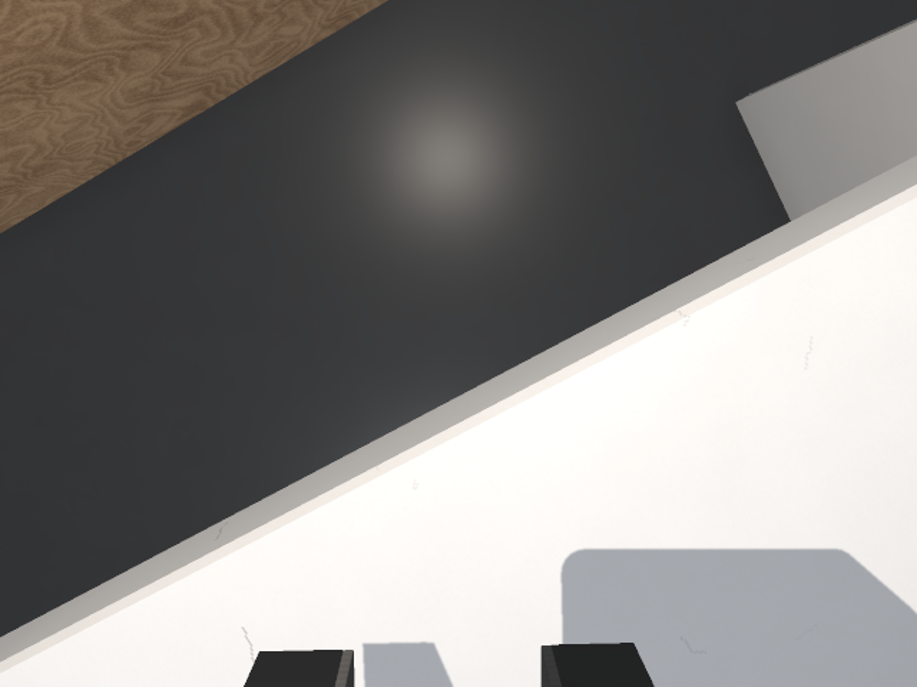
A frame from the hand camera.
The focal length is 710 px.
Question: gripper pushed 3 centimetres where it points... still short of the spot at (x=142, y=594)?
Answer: Yes

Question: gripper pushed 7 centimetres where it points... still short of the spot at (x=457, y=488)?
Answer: No

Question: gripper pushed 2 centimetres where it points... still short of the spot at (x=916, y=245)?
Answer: Yes

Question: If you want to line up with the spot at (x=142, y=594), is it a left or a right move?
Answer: My answer: left.

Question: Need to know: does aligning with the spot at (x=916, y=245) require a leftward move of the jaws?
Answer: No

